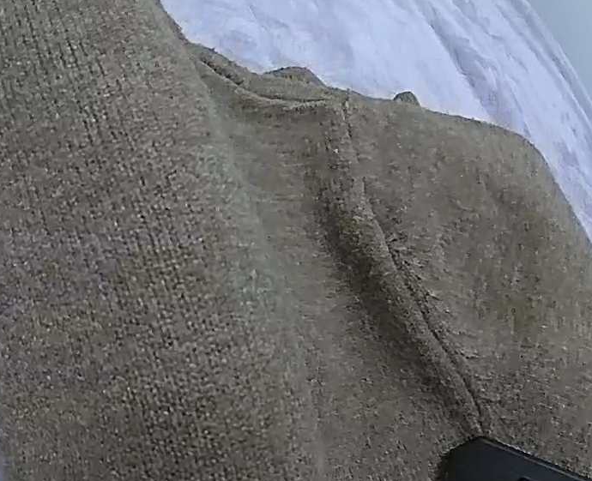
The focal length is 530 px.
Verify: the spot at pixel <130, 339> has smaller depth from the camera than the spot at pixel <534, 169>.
Yep.
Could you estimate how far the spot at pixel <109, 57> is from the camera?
8.5 centimetres.
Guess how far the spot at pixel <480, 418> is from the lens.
13.4 centimetres.
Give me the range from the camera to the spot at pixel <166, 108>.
8.8 centimetres.
